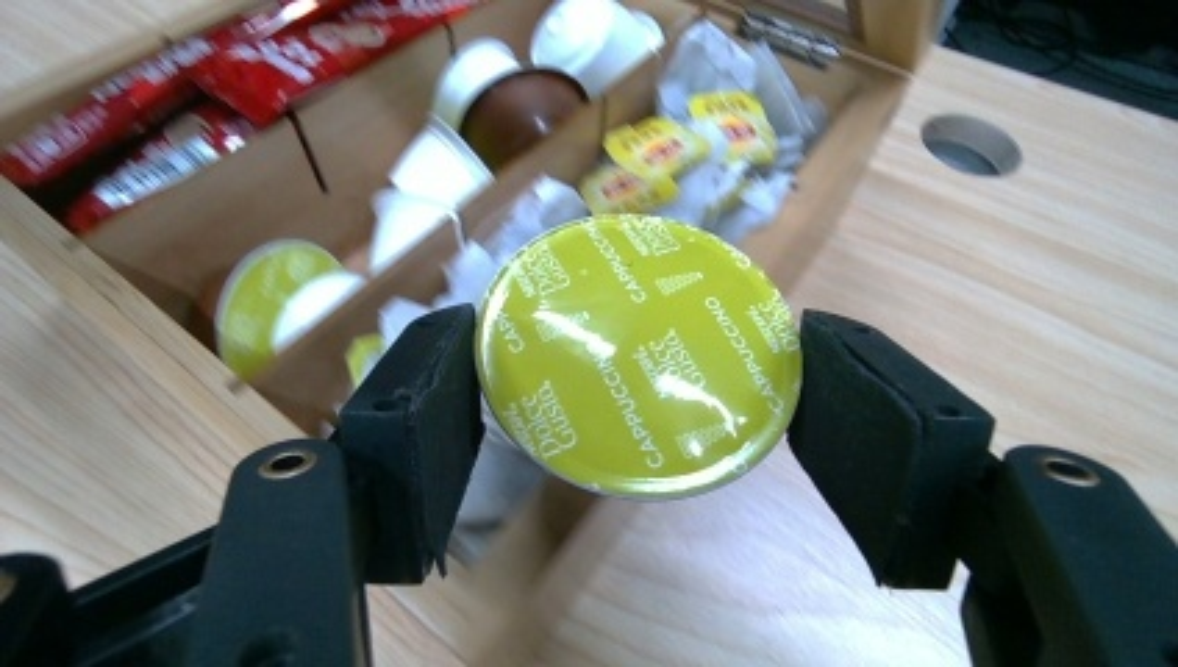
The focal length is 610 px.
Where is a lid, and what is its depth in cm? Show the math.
Location: (640, 354)
Edges: (475, 343), (799, 370)
Size in the image = √((799 − 475)² + (370 − 343)²) = 325 px
Real size ≈ 4.6 cm
Depth = focal length × real size ÷ size in the image = 610 × 4.6 ÷ 325 = 8.6 cm
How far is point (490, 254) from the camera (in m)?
0.174
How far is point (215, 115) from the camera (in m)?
0.210
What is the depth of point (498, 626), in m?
0.110
